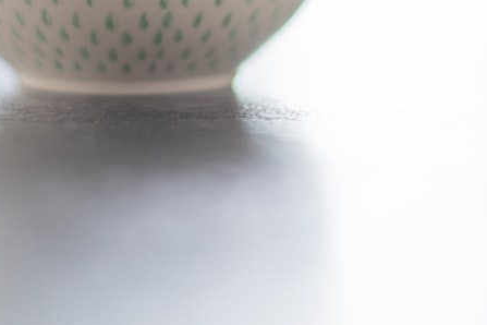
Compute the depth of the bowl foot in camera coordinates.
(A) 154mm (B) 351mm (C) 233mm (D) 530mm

D

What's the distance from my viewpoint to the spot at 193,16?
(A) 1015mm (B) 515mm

B

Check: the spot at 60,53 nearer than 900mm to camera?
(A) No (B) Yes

B

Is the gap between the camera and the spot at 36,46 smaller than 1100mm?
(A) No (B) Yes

B

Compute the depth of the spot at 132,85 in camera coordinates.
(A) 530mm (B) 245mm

A

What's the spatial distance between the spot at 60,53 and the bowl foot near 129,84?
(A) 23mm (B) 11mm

A

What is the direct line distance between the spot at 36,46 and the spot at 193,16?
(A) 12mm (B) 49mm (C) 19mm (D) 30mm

B

